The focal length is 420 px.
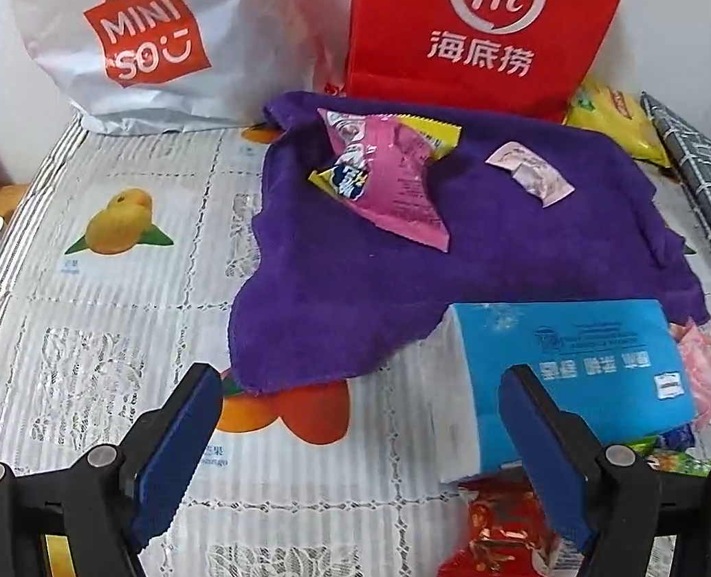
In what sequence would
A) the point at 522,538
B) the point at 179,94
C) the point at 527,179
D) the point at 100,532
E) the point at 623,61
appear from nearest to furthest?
the point at 100,532, the point at 522,538, the point at 179,94, the point at 527,179, the point at 623,61

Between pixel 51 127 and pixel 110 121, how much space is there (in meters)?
0.249

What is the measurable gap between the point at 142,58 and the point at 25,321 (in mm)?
216

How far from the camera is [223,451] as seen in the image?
0.207 metres

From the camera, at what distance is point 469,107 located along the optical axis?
36.2 cm

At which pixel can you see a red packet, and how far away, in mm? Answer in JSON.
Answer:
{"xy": [499, 537], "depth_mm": 167}

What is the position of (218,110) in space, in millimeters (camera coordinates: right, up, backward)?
(-119, 151, -325)

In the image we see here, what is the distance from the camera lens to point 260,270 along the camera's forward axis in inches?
9.52

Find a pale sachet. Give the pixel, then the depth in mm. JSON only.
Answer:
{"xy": [530, 173], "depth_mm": 336}

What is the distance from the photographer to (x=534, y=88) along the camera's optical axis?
0.339 m

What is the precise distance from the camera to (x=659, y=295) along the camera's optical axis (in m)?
0.257

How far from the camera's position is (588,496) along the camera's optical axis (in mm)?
64

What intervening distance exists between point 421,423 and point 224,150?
26.4cm

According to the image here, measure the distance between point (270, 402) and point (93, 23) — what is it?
30.8 centimetres

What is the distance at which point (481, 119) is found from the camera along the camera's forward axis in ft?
1.153

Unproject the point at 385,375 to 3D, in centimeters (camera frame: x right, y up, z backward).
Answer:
(1.7, -5.1, -24.3)

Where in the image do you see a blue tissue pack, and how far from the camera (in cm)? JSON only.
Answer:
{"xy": [568, 358], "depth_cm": 19.3}

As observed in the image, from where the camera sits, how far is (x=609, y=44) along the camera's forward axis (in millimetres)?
398

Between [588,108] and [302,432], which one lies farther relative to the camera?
[588,108]

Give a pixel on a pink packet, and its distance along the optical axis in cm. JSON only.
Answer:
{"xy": [389, 173], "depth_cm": 26.0}

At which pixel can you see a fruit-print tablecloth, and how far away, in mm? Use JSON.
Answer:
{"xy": [107, 331], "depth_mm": 233}

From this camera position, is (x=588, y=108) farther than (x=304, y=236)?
Yes

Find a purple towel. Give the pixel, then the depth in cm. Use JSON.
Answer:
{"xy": [437, 262], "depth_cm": 28.9}
